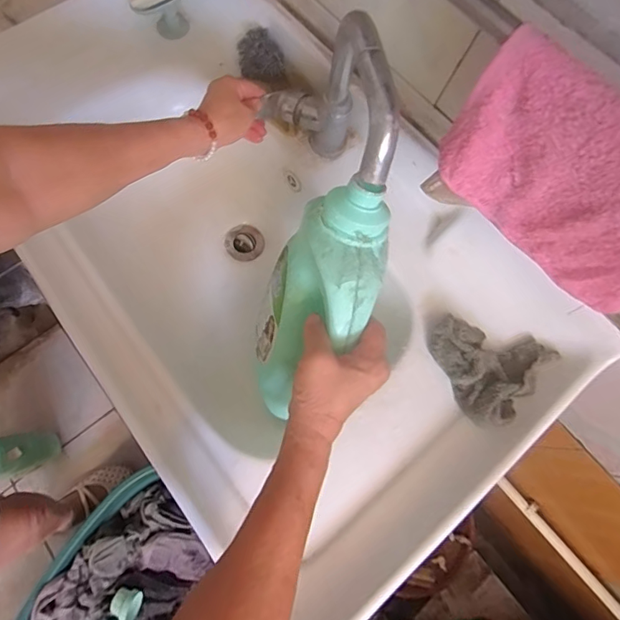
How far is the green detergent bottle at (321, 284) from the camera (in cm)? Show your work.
Edge pixels: (383, 190), (271, 414)
Physical span ≈ 23.5 cm
Span in pixels = sqrt((383 - 271)^2 + (414 - 190)^2) = 250 px
Focal length ≈ 450 px
Distance = focal length * physical span / span in pixels = 450 * 23.5 / 250 = 42.3 cm
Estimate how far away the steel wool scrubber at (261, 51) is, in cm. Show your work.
Edge pixels: (261, 26), (261, 83)
Physical span ≈ 7.8 cm
Span in pixels = 83 - 26 = 57 px
Distance = focal length * physical span / span in pixels = 450 * 7.8 / 57 = 61.6 cm
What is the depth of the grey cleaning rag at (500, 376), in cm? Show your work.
Edge pixels: (429, 321), (529, 395)
Physical span ≈ 13.6 cm
Span in pixels = sqrt((529 - 429)^2 + (395 - 321)^2) = 124 px
Distance = focal length * physical span / span in pixels = 450 * 13.6 / 124 = 49.4 cm
